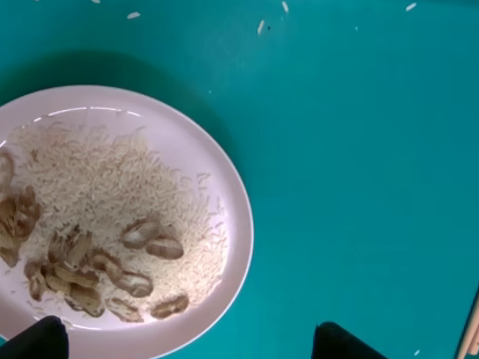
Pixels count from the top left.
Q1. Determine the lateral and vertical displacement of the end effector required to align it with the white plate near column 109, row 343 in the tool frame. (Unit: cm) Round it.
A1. The alignment correction needed for the white plate in the gripper's own frame is 6 cm left and 13 cm down.

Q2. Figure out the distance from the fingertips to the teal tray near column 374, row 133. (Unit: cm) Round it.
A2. Measured at the fingertips, my distance to the teal tray is 20 cm.

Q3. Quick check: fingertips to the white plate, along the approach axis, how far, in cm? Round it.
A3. Depth-wise, along the approach, the white plate lies in front of the fingers by 13 cm.

